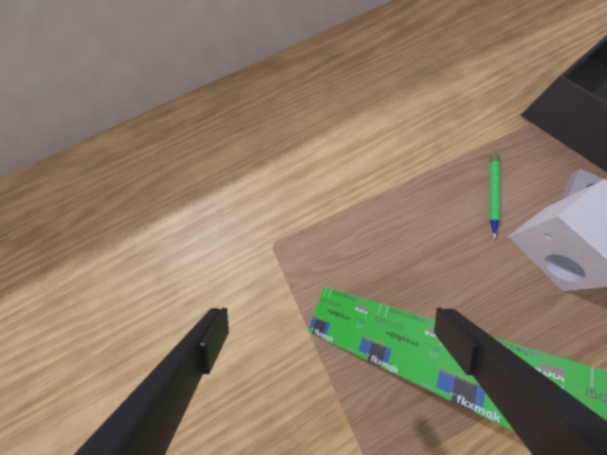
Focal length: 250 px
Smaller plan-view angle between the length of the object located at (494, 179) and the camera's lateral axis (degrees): 76
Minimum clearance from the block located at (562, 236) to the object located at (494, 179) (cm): 1.7
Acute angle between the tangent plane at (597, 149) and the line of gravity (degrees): 0
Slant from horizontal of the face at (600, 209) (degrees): 0
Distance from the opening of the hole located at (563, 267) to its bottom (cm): 2.2
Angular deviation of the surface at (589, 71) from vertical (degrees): 90
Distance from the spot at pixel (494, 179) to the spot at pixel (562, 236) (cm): 11.1
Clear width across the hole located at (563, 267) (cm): 3.8
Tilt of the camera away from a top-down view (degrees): 19
